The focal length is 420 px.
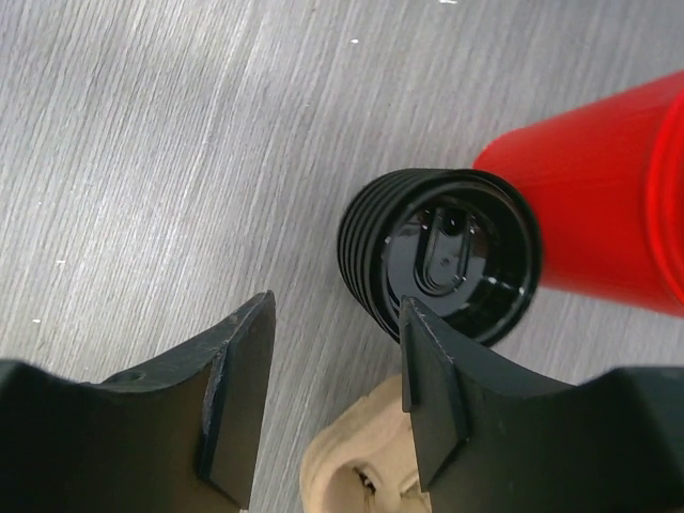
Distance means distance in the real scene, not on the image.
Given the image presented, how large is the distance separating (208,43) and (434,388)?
0.23 meters

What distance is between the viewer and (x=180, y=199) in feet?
0.77

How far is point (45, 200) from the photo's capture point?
22.2cm

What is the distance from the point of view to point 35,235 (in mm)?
222

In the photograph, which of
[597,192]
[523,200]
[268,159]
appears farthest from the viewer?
[268,159]

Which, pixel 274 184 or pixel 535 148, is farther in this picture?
pixel 274 184

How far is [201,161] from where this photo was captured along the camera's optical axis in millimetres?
237

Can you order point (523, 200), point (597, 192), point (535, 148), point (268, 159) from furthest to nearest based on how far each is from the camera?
1. point (268, 159)
2. point (535, 148)
3. point (523, 200)
4. point (597, 192)

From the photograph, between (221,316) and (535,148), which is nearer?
(535,148)

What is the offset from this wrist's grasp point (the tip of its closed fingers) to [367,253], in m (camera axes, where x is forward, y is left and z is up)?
(0.037, -0.013, 0.019)

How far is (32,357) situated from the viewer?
0.23m

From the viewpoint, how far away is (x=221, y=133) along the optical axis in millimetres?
238

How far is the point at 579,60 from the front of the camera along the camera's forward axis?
0.930 ft

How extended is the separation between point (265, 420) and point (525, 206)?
191 mm

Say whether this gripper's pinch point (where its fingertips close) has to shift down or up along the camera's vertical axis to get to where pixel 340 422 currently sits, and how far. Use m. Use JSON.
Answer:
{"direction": "down", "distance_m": 0.067}

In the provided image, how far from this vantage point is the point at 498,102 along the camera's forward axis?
273 millimetres

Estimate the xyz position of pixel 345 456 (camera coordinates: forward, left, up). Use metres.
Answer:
(0.200, -0.001, -0.097)

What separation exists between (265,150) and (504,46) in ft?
0.56

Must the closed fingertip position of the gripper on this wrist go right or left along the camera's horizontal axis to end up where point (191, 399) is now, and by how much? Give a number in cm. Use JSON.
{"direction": "left", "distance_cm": 2.2}

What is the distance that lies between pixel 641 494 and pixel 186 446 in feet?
0.20

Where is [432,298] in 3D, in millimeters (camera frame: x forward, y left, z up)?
(214, -45, -22)

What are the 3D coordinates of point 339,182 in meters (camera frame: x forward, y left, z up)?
(0.254, 0.003, 0.045)

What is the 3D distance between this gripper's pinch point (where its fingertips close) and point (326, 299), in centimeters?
10.9

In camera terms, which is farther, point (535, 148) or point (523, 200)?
point (535, 148)

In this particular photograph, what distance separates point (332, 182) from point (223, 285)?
89mm

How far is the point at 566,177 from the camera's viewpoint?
185 mm
